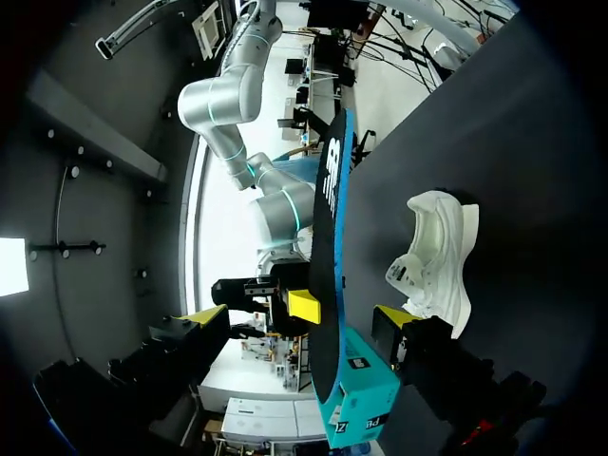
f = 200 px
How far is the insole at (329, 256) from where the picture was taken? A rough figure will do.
The insole at (329, 256) sits about 0.13 m away.
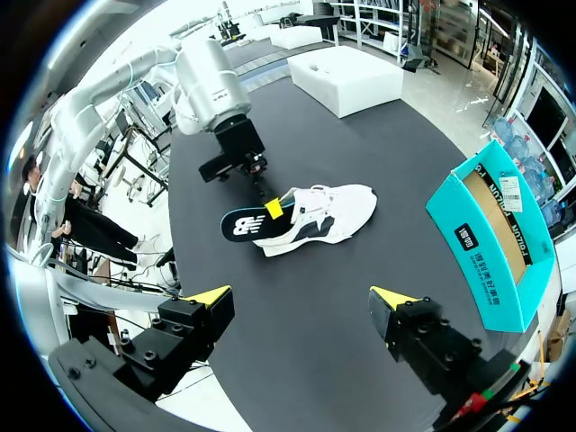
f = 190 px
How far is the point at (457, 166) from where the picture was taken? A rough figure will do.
The point at (457, 166) sits about 0.42 m away.
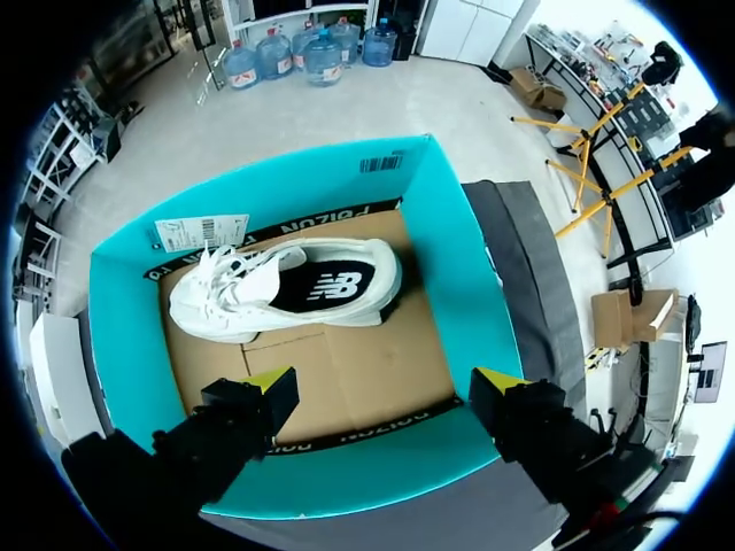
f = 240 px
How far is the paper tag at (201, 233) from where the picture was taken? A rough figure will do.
The paper tag at (201, 233) sits about 0.21 m away.
